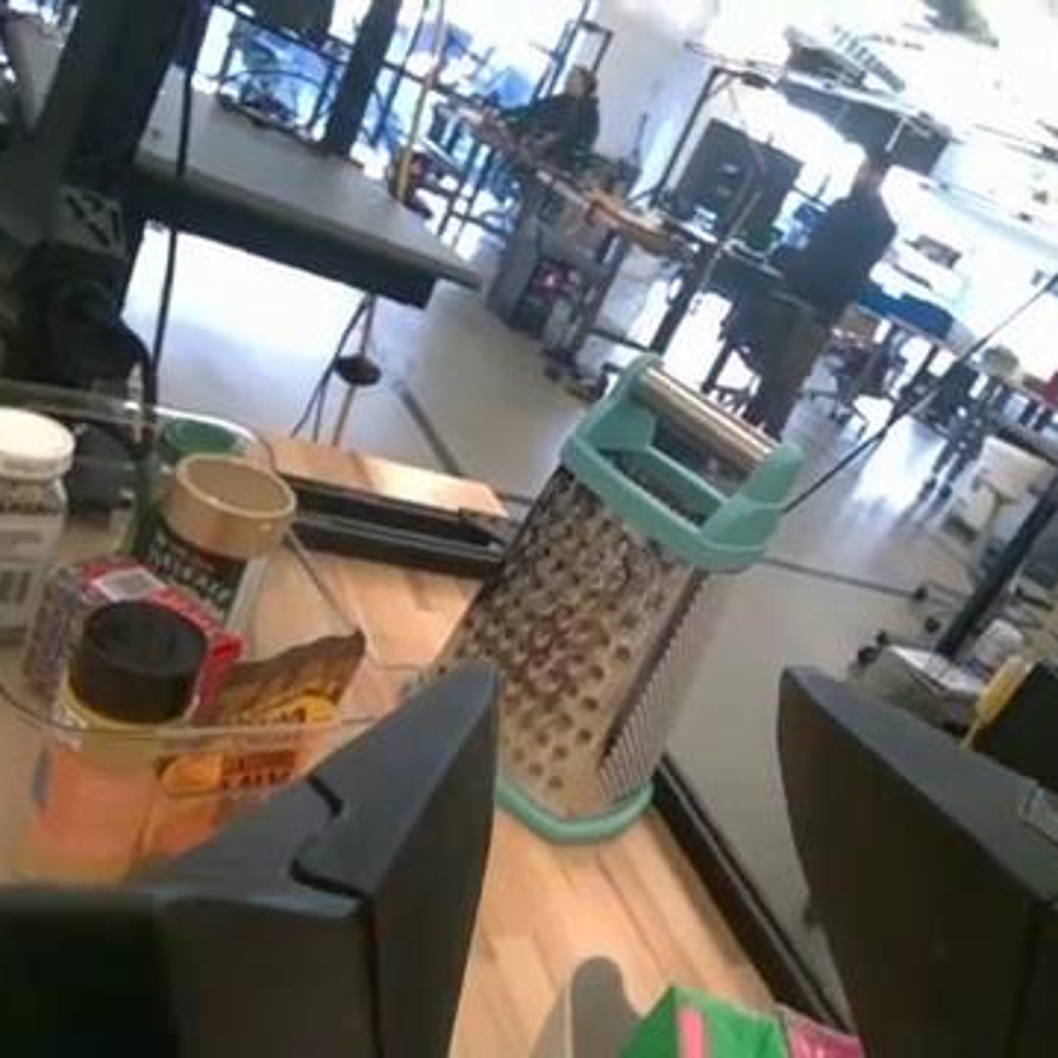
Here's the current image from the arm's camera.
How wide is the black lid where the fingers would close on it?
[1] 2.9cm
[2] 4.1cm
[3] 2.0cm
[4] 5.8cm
[2]
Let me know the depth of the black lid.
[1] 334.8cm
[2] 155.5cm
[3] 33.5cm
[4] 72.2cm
[3]
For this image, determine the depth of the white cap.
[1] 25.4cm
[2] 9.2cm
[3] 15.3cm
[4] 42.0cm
[4]
